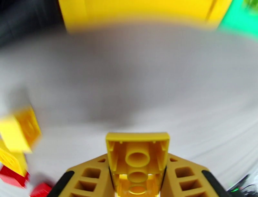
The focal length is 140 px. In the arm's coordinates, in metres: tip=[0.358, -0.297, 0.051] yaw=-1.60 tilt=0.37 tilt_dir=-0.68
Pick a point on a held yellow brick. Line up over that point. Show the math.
Held yellow brick: at (137, 152)
Spot straight below the gripper: (136, 163)
Offset right in the image ~ -0.006 m
Offset up in the image ~ 0.025 m
Image right, in the arm's axes = (cos(yaw), sin(yaw)) = (cos(-1.60), sin(-1.60)) = (-0.029, -1.000)
Image up, in the arm's axes = (-sin(yaw), cos(yaw)) = (1.000, -0.029)
Move = offset right * image right + offset up * image up = -0.006 * (-0.029, -1.000) + 0.025 * (1.000, -0.029) = (0.025, 0.005) m
Target = tip + move = (0.358, -0.297) + (0.025, 0.005) = (0.383, -0.292) m
Length of the move = sqrt(0.025**2 + 0.005**2) = 0.025 m
Lined up before moving (within 0.02 m)? 0.025 >= 0.02, so no
